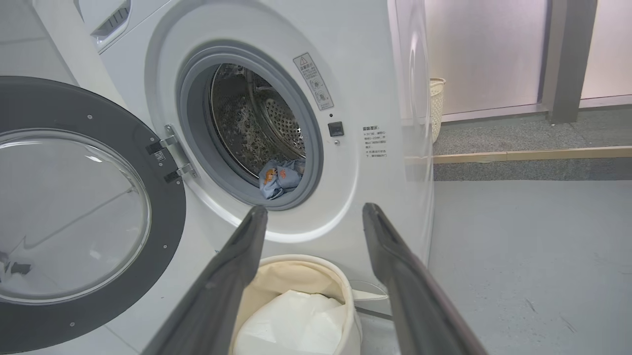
point (230, 175) camera range (mm): 599
point (497, 156) camera range (mm): 872
point (464, 233) camera range (mm): 738
point (338, 282) camera range (mm): 487
point (294, 98) camera range (mm): 383
point (64, 254) camera range (mm): 440
